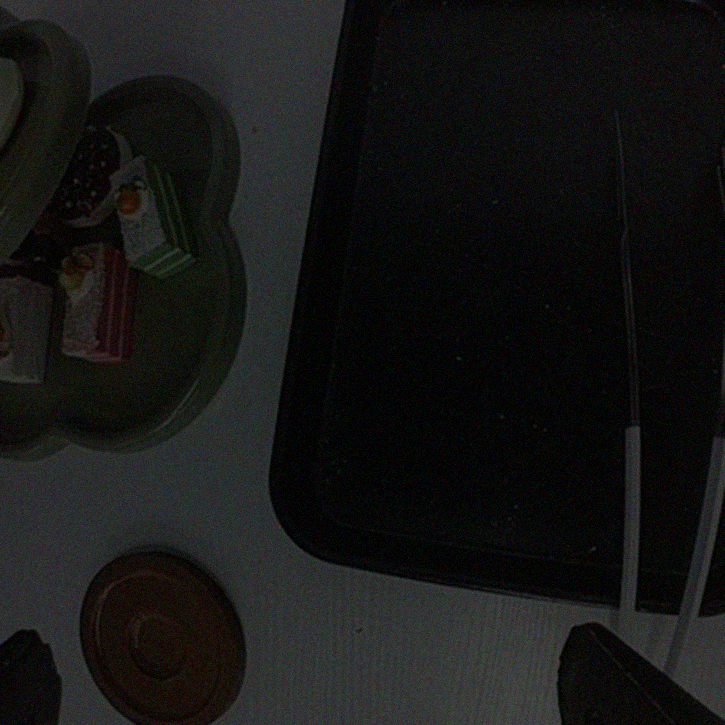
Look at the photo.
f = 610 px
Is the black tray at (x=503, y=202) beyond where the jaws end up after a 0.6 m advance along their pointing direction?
No.
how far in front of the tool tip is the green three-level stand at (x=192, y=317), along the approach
About 0.257 m.
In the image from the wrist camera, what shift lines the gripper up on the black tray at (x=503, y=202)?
Right 0.100 m, up 0.031 m.
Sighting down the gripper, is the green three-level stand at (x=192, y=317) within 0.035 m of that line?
No.
